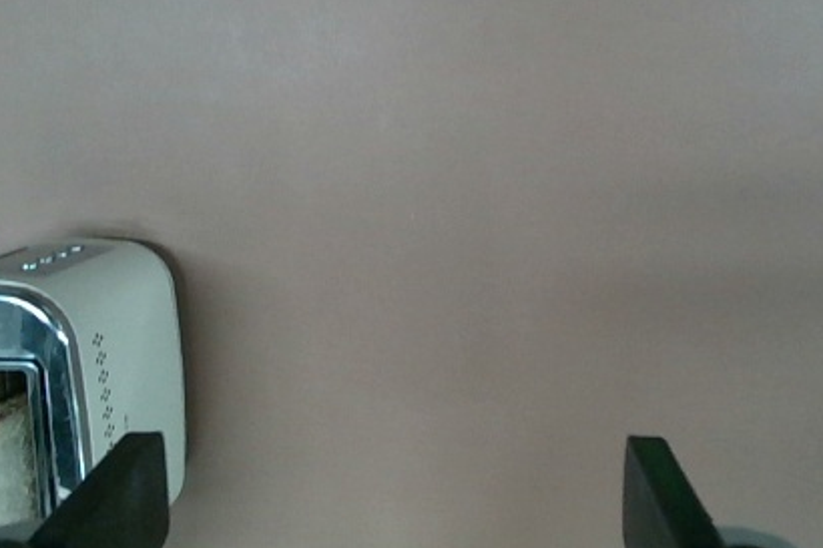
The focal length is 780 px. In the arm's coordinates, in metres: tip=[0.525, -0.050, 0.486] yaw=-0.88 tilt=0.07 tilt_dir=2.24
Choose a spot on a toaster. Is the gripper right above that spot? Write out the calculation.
Toaster: pixel (65, 326)
Spot straight below the gripper: (473, 213)
Error right in the picture ≈ -0.263 m
Error up in the picture ≈ -0.053 m
Picture right, in the arm's axes = (cos(yaw), sin(yaw)) = (cos(-0.88), sin(-0.88)) = (0.637, -0.771)
Picture up, in the arm's axes = (-sin(yaw), cos(yaw)) = (0.771, 0.637)
Move = error right × picture right + error up × picture up = -0.263 × (0.637, -0.771) + (-0.053) × (0.771, 0.637) = (-0.208, 0.169) m
Goal = tip + move = (0.525, -0.050) + (-0.208, 0.169) = (0.317, 0.119) m
Length of the move = √((-0.208)² + 0.169²) = 0.268 m
Lined up (within 0.02 m)? 0.268 ≥ 0.02, so no
